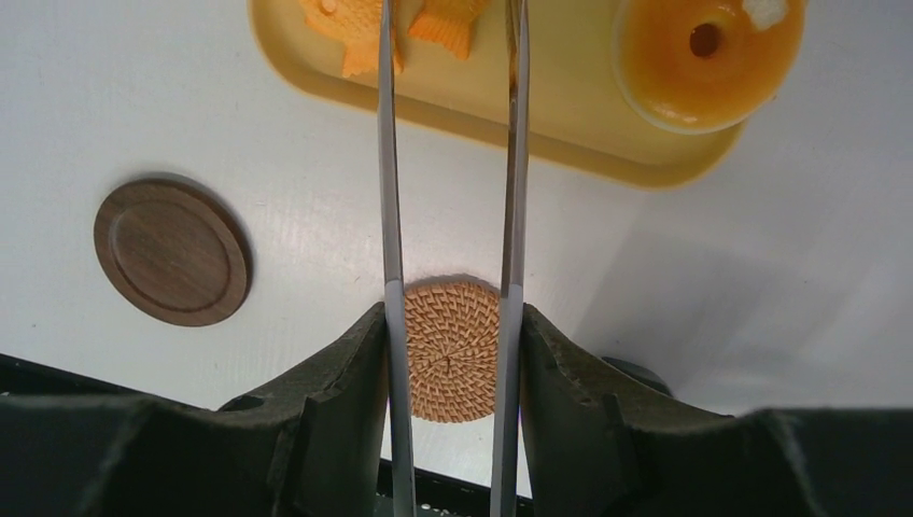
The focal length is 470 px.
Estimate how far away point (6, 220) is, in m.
0.264
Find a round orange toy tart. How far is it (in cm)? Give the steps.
Position in the image: (705, 53)
Endpoints: (614, 66), (789, 66)
Apparent span = 789 - 614 = 175 px
Real span ≈ 6.4 cm
Distance = focal length × real span / apparent span = 470 × 6.4 / 175 = 17.2 cm
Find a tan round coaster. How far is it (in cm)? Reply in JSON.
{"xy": [451, 309], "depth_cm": 26.1}
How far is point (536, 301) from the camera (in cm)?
26.0
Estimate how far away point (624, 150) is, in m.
0.220
